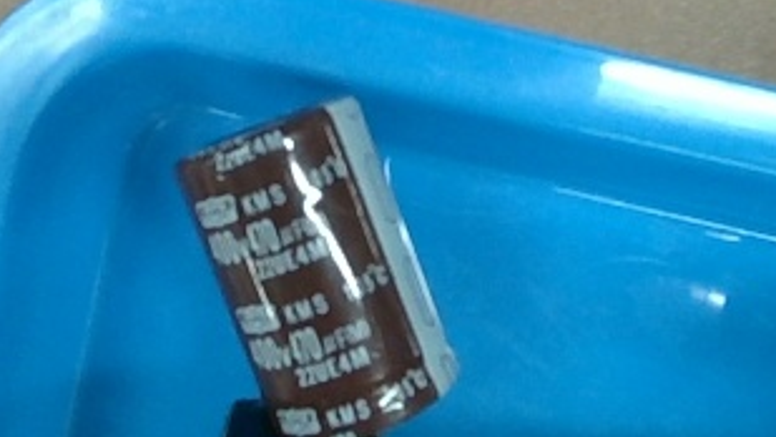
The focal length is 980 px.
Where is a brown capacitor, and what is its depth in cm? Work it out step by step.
Location: (292, 202)
Opposite edges: (263, 127), (379, 430)
Span in pixels = √((379 − 263)² + (430 − 127)²) = 324 px
Actual span ≈ 4.2 cm
Depth = focal length × actual span / span in pixels = 980 × 4.2 / 324 = 12.7 cm
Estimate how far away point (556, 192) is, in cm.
17.2
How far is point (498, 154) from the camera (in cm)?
16.3
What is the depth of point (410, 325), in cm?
12.7
